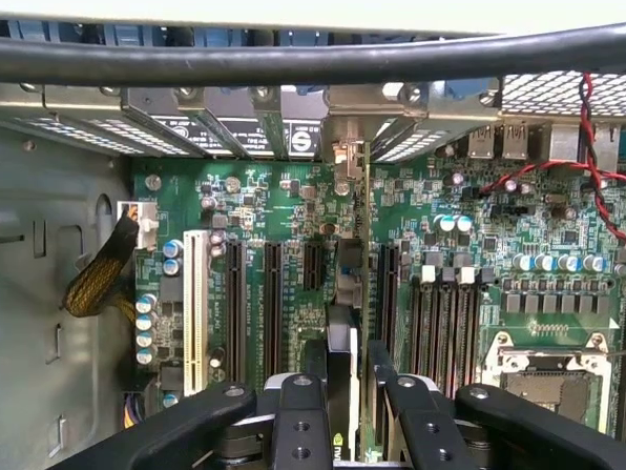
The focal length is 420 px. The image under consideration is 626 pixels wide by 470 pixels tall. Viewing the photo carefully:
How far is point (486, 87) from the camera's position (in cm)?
10.7

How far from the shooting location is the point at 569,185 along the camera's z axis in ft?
0.746

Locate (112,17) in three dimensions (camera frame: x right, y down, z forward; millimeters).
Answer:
(-33, -36, 68)

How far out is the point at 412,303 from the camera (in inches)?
8.91

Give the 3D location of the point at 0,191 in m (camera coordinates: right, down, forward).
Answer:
(-0.100, -0.014, 0.131)

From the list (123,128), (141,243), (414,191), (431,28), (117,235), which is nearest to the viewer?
(431,28)

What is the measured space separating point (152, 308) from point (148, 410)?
0.051m

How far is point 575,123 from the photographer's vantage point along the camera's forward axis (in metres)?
0.196

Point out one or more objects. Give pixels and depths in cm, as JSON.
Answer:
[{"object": "gpu", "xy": [347, 344], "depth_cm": 14.1}]

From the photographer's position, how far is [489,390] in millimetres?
106

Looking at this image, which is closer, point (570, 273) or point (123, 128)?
point (123, 128)

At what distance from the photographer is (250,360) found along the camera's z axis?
0.738 ft

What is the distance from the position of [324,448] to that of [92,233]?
0.162 meters

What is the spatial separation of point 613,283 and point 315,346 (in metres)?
0.192

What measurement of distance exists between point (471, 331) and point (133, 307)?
0.185 metres

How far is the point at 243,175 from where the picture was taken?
0.727 feet

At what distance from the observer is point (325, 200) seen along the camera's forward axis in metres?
0.224

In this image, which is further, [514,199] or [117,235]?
[514,199]
